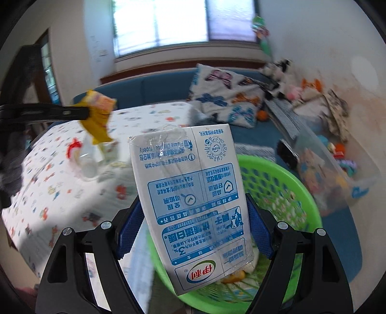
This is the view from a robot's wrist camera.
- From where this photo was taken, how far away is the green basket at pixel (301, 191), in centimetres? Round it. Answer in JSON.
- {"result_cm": 21}
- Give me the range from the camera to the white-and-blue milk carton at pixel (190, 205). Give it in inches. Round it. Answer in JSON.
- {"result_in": 3}
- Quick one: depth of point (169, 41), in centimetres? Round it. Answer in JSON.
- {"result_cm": 156}
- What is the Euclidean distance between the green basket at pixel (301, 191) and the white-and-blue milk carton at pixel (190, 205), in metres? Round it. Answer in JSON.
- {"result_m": 0.23}
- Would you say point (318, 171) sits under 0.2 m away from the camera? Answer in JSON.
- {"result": false}
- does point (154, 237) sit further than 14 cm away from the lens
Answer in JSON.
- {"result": false}
